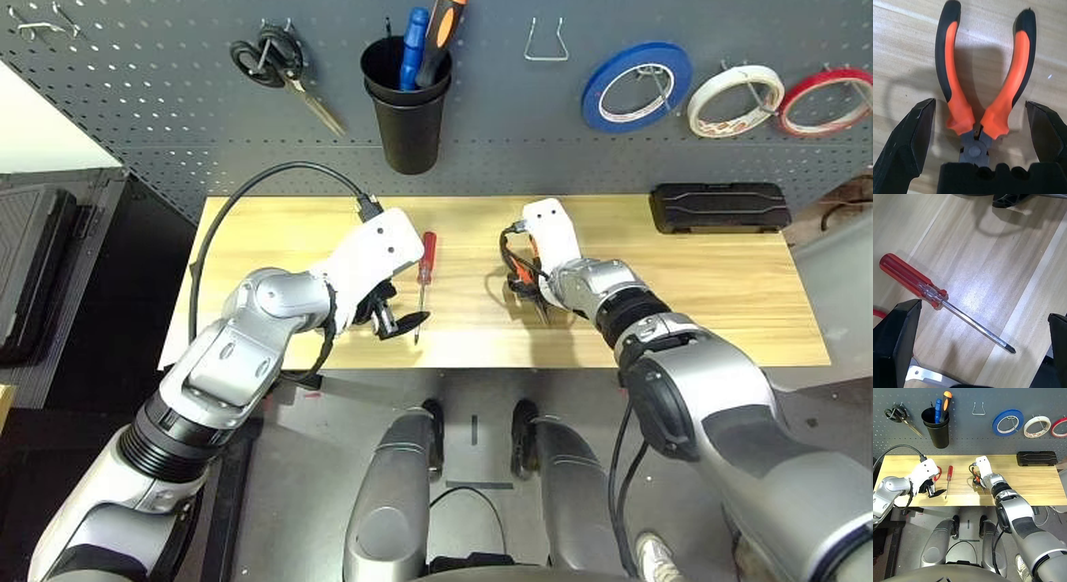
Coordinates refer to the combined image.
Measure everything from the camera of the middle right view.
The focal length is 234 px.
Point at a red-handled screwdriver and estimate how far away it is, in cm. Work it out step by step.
Position in the image: (917, 282)
Edge pixels: (881, 257), (1014, 353)
Apparent span = √((1014 − 881)² + (353 − 257)²) = 164 px
Real span ≈ 18.7 cm
Distance from the camera = focal length × real span ÷ apparent span = 234 × 18.7 ÷ 164 = 26.7 cm
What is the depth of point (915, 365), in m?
0.26
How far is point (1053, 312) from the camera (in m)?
0.25
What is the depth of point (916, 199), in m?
0.30
